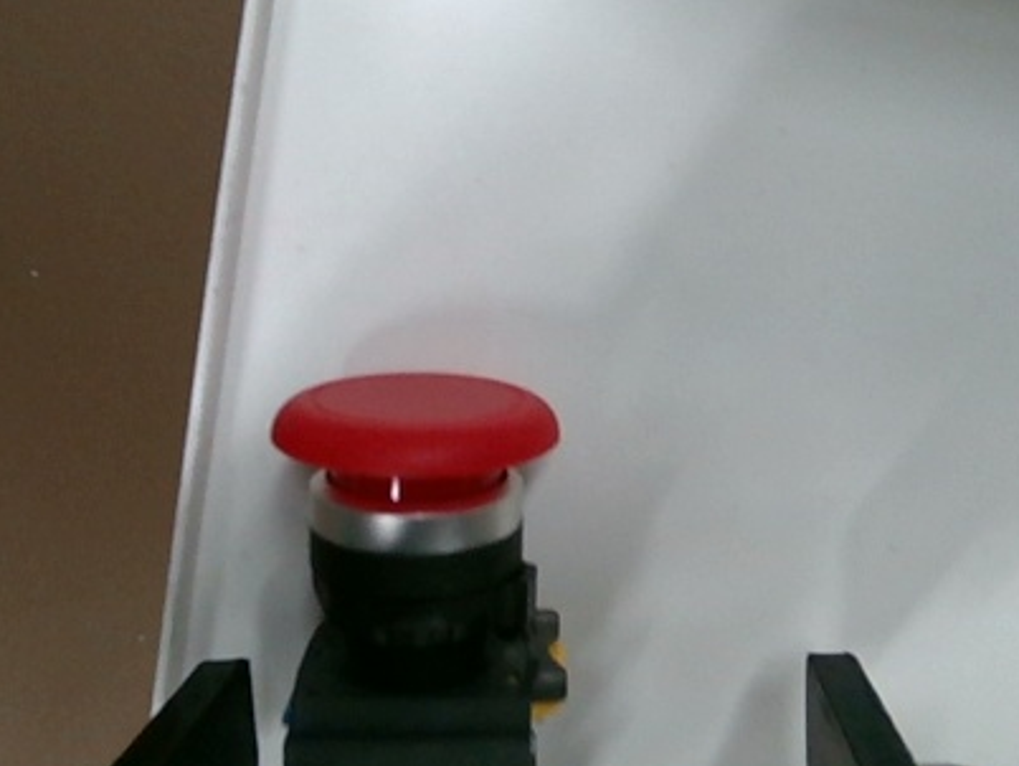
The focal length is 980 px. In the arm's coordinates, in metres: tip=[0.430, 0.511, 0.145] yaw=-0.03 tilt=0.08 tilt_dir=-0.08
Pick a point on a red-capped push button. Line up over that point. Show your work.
Red-capped push button: pixel (411, 549)
Where the gripper would land: (529, 678)
Offset right in the image ≈ -0.014 m
Offset up in the image ≈ 0.036 m
Image right, in the arm's axes = (cos(yaw), sin(yaw)) = (cos(-0.03), sin(-0.03)) = (1.000, -0.030)
Image up, in the arm's axes = (-sin(yaw), cos(yaw)) = (0.030, 1.000)
Move = offset right × image right + offset up × image up = -0.014 × (1.000, -0.030) + 0.036 × (0.030, 1.000) = (-0.013, 0.036) m
New position = tip + move = (0.430, 0.511) + (-0.013, 0.036) = (0.417, 0.547) m
Distance to move = √((-0.013)² + 0.036²) = 0.038 m
Lined up before moving (within 0.02 m)? 0.038 ≥ 0.02, so no
